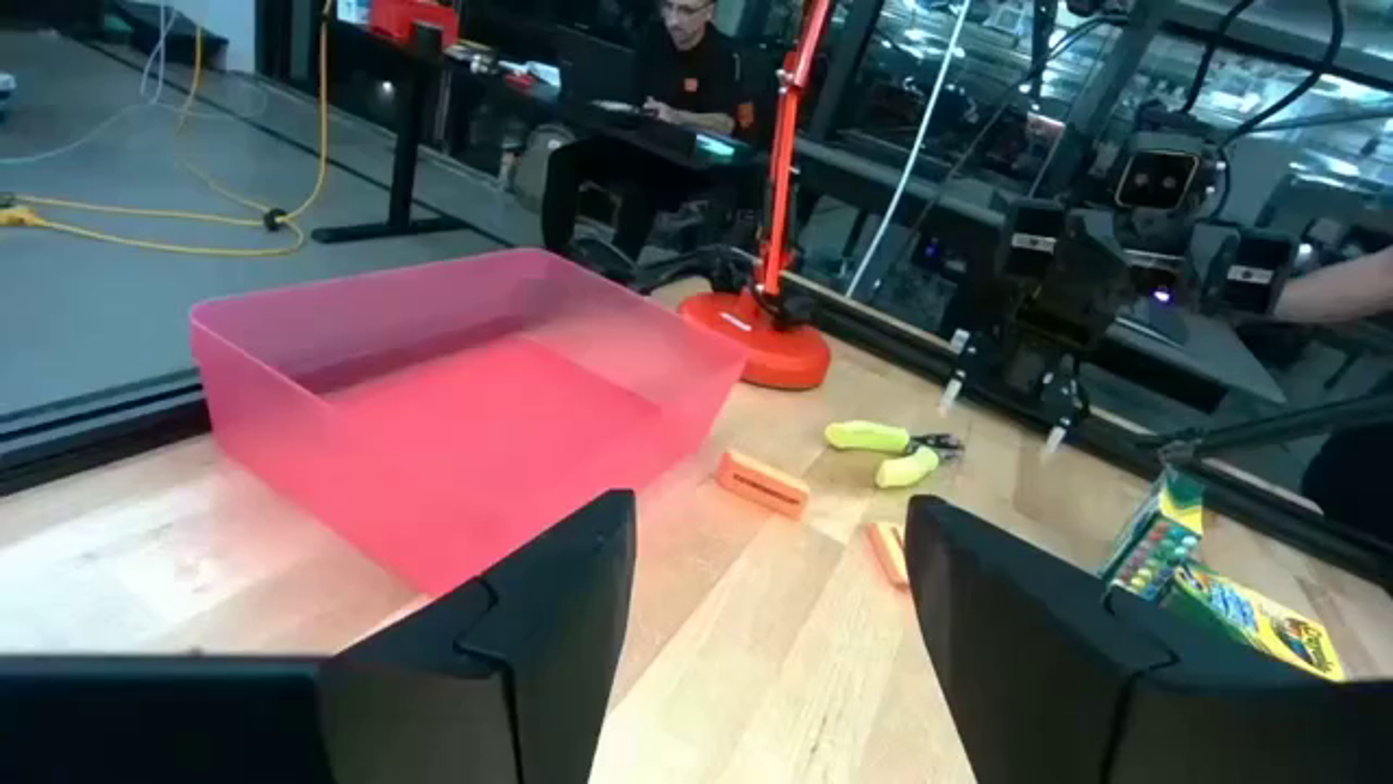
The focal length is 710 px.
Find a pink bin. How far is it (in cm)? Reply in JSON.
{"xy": [479, 403], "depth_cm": 43.8}
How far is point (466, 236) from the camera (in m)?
3.384
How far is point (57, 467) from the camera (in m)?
0.288
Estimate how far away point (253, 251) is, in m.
2.540
